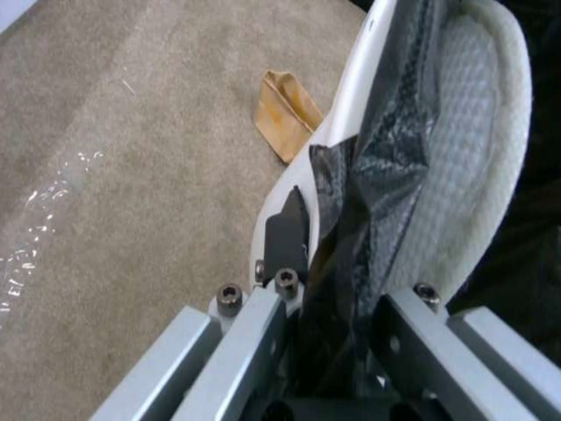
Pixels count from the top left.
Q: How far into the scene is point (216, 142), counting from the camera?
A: The camera is 563 millimeters from point (216, 142).
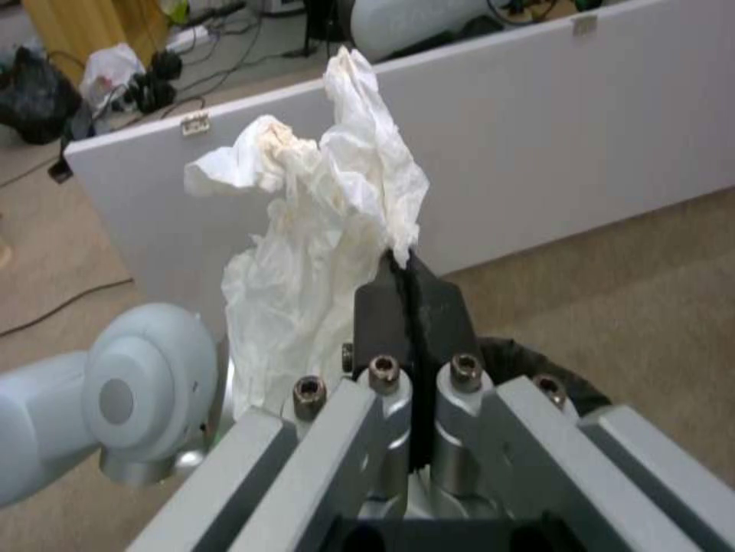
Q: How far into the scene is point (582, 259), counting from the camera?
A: The camera is 905 millimeters from point (582, 259).
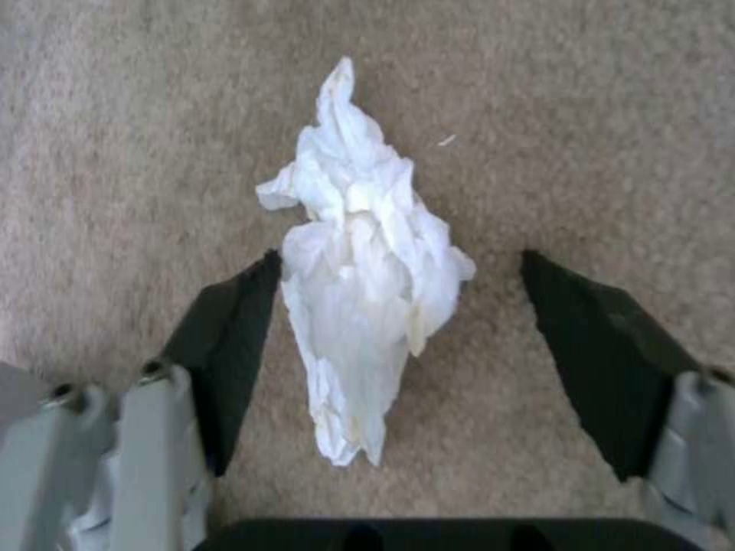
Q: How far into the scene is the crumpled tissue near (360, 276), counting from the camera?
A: The camera is 132 millimeters from the crumpled tissue near (360, 276).
